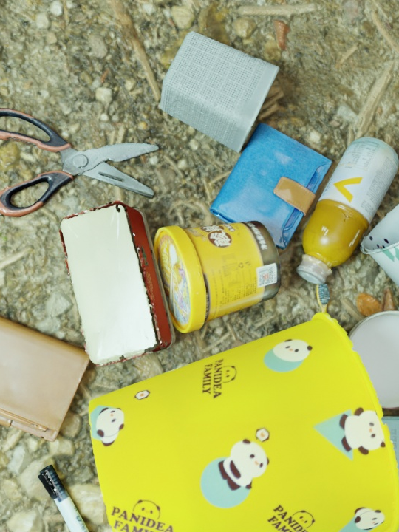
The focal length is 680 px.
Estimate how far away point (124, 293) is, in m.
0.70
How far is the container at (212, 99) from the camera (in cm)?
80.5
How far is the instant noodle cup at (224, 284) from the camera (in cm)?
76.0
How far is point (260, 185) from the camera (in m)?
0.81
